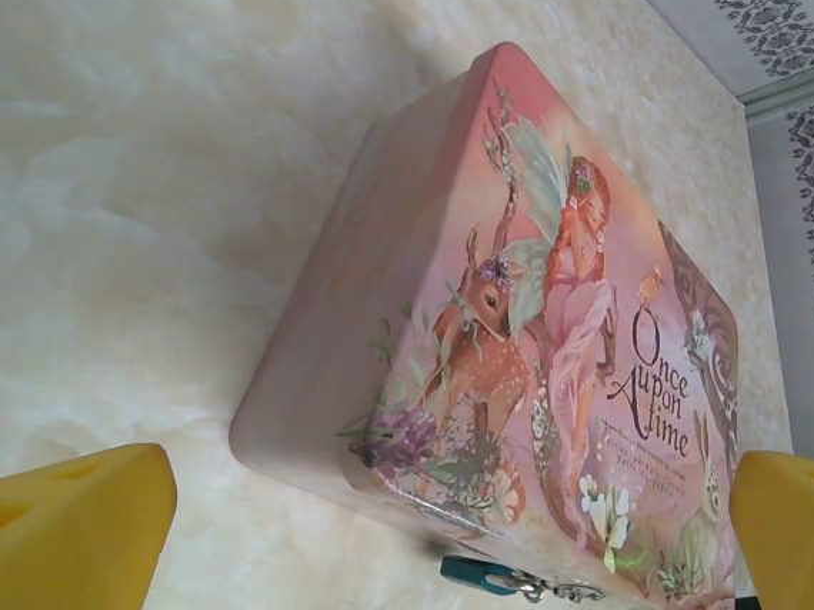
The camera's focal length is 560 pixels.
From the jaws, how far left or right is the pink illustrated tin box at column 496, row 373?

For the pink illustrated tin box at column 496, row 373: 1.4 centimeters to the right.

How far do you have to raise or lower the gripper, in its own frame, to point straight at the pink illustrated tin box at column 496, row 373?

The up/down offset of the pink illustrated tin box at column 496, row 373 from the tool axis, in the gripper frame, is 3.7 centimeters down.

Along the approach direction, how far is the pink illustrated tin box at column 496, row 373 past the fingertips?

Around 8.0 centimeters forward.

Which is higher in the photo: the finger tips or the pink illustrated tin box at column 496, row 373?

In the photo, the pink illustrated tin box at column 496, row 373 appears higher than the finger tips.

